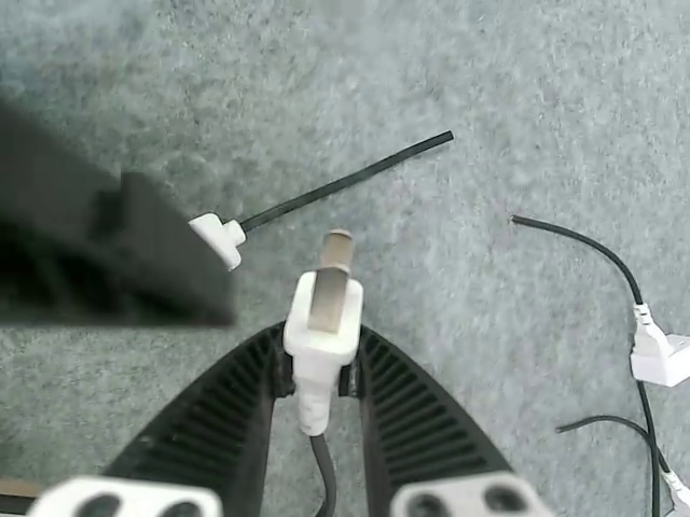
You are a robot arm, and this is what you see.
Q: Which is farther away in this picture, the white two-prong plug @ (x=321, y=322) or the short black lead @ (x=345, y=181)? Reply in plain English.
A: Comparing how far the white two-prong plug @ (x=321, y=322) and the short black lead @ (x=345, y=181) are from the camera, the farther is the short black lead.
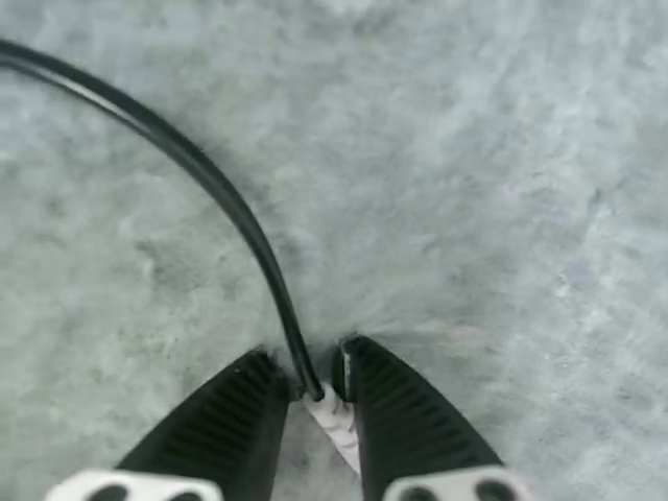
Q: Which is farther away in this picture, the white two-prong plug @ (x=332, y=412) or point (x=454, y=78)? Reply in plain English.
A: Comparing how far the white two-prong plug @ (x=332, y=412) and point (x=454, y=78) are from the camera, the farther is the white two-prong plug @ (x=332, y=412).
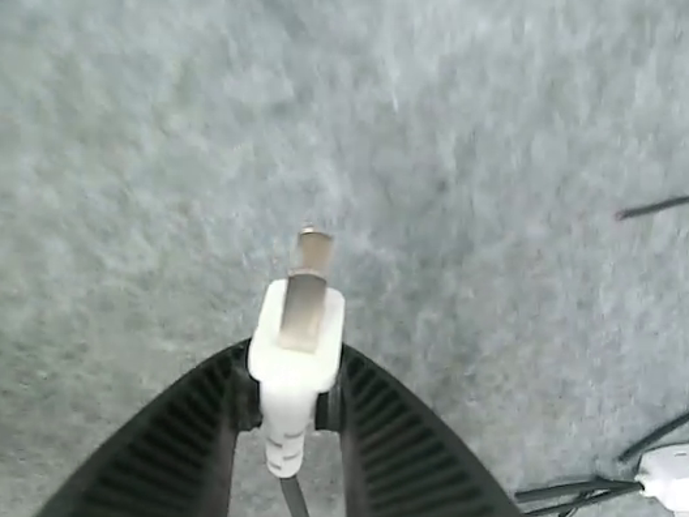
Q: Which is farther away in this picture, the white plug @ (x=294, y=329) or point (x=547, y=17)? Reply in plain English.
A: Comparing how far the white plug @ (x=294, y=329) and point (x=547, y=17) are from the camera, the farther is point (x=547, y=17).
